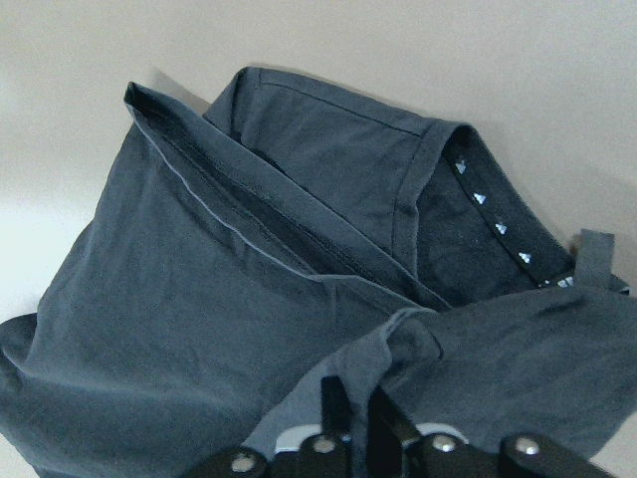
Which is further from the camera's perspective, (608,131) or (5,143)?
(5,143)

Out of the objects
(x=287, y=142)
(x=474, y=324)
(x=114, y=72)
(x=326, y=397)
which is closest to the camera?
(x=326, y=397)

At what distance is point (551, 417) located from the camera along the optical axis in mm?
221

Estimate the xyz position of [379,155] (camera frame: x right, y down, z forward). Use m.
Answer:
(0.038, -0.050, 0.283)

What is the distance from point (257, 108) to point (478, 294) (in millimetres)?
185

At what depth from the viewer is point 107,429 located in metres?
0.355

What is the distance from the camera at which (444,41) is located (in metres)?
0.280

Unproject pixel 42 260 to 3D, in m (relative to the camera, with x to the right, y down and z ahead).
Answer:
(-0.255, 0.021, 0.422)

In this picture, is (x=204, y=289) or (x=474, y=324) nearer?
(x=474, y=324)

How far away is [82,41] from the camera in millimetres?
377

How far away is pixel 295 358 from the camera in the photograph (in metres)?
0.292

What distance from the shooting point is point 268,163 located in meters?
0.302

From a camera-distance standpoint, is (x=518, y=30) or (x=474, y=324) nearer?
(x=474, y=324)

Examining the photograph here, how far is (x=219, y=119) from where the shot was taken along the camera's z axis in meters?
0.315

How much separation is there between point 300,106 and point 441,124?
94 mm

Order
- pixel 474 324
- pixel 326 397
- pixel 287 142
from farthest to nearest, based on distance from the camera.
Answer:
pixel 287 142 → pixel 474 324 → pixel 326 397

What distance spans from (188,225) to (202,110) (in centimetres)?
8.9

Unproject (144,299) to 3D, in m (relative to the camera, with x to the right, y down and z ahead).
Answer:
(-0.130, 0.046, 0.342)

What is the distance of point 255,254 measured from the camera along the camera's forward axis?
0.307 m

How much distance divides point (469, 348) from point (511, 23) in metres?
0.190

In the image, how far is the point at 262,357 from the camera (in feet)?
0.995

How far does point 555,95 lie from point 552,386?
0.517 ft

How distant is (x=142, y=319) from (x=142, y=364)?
0.112ft
